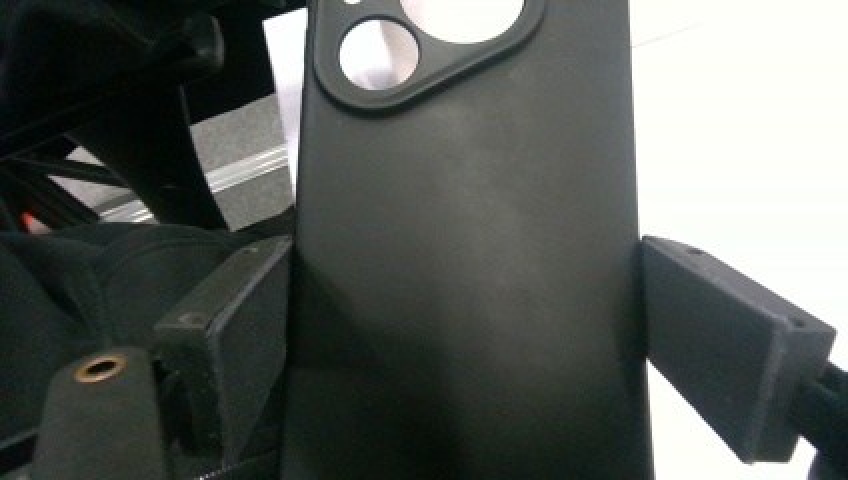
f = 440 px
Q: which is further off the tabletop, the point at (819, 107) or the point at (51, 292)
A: the point at (51, 292)
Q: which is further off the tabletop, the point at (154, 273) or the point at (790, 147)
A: the point at (154, 273)
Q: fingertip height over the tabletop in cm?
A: 11.8 cm
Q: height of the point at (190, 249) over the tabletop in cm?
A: 1.8 cm
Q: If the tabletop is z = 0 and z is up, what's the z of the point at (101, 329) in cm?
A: 3.1 cm
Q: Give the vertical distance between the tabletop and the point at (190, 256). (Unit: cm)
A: 1.9 cm
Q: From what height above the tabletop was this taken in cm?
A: 21.6 cm
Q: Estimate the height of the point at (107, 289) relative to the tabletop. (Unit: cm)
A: 3.5 cm
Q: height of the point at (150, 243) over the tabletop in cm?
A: 3.4 cm
